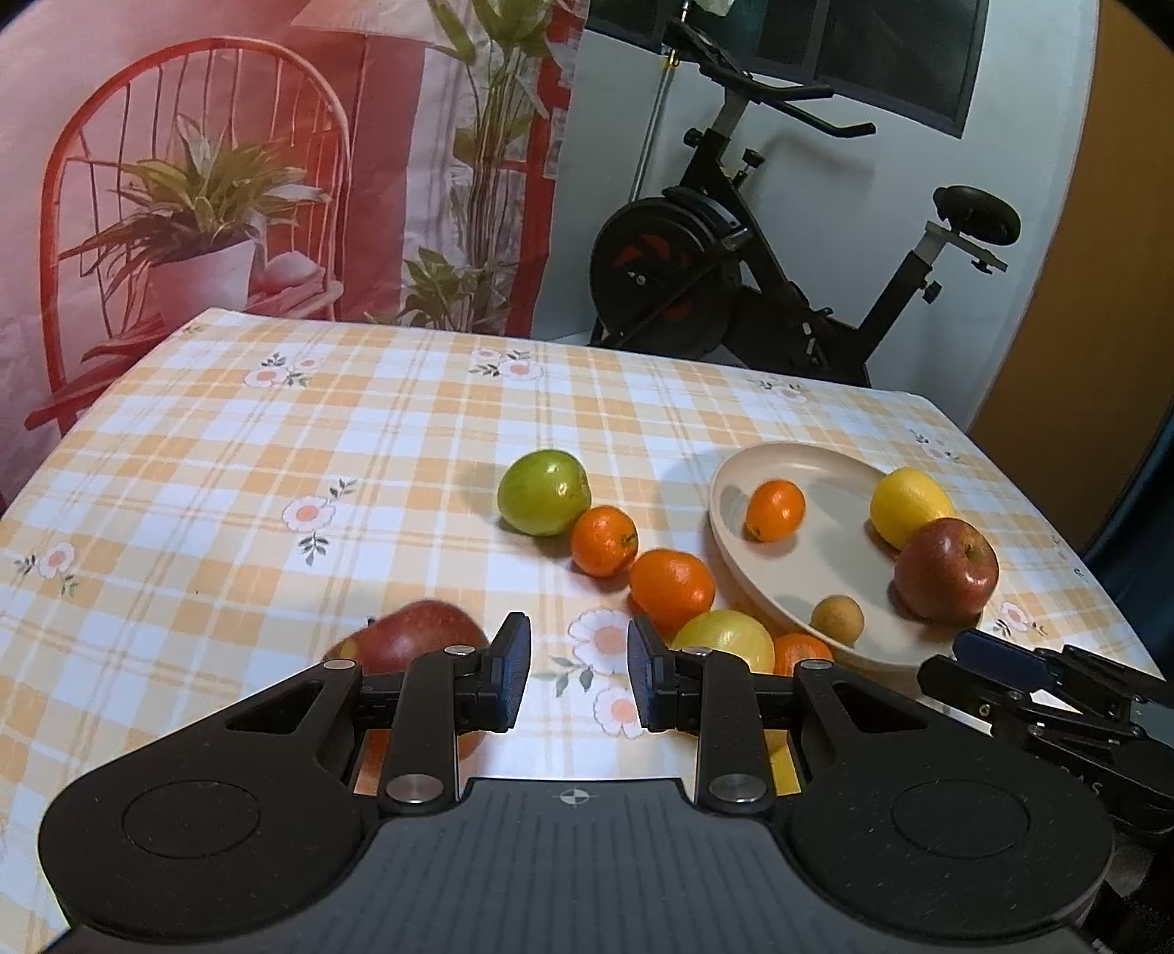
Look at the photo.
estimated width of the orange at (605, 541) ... 3cm
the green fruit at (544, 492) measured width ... 4cm
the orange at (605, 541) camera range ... 26cm
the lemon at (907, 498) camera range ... 31cm
